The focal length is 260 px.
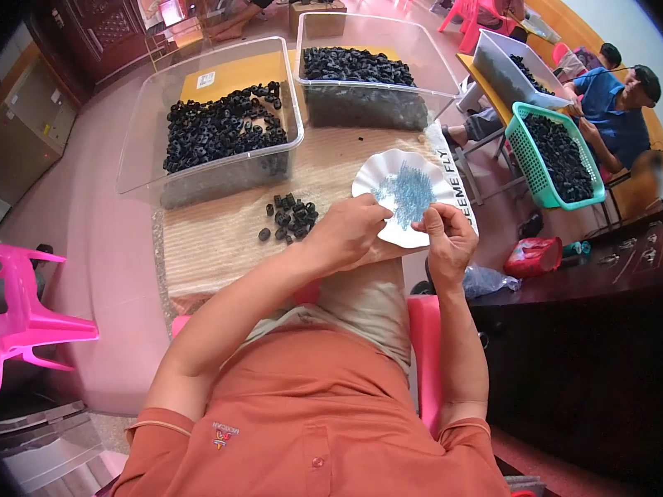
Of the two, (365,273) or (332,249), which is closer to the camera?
(332,249)

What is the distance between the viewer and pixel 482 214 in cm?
102.8

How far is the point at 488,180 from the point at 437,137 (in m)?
0.762

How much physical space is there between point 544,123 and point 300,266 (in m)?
0.788

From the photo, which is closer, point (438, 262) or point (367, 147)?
point (438, 262)

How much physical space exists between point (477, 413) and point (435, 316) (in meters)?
0.189

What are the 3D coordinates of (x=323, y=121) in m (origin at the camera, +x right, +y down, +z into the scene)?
(-0.016, -0.245, 0.451)

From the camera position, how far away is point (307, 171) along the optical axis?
1.465 ft

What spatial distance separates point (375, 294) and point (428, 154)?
304 millimetres

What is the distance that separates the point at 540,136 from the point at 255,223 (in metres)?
0.745

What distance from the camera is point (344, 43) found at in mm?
1386

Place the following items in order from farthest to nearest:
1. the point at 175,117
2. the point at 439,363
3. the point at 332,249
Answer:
the point at 175,117 → the point at 439,363 → the point at 332,249

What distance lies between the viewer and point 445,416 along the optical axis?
32.2 centimetres

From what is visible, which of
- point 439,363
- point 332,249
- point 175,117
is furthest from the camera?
point 175,117

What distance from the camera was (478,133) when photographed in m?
0.930

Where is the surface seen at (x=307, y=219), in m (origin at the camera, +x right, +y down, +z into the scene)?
(-0.040, -0.048, 0.421)

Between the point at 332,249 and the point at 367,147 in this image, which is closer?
the point at 332,249

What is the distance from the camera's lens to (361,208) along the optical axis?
0.309 m

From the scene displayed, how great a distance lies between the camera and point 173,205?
39.5 centimetres

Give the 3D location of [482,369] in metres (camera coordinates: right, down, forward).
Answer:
(0.243, 0.195, 0.324)

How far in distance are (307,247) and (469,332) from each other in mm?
270

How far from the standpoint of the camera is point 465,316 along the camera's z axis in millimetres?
328

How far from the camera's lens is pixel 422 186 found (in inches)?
17.42
